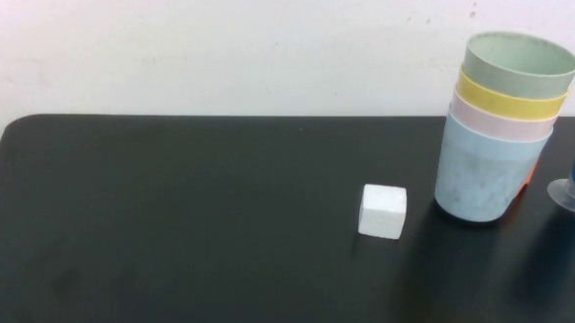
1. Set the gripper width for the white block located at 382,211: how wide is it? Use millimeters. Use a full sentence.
The true width of the white block located at 382,211 is 36 mm.
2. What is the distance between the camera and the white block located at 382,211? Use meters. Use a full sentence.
The camera is separated from the white block located at 382,211 by 0.48 m.
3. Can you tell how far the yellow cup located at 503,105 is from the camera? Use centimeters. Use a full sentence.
From the viewpoint of this photo, the yellow cup located at 503,105 is 43 cm away.
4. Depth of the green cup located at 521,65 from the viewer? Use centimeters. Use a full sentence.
In camera coordinates, the green cup located at 521,65 has a depth of 46 cm.
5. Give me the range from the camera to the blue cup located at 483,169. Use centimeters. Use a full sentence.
From the lens, the blue cup located at 483,169 is about 47 cm away.
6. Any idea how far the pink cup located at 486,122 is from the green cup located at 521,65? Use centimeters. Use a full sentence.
distance from the pink cup located at 486,122 to the green cup located at 521,65 is roughly 6 cm
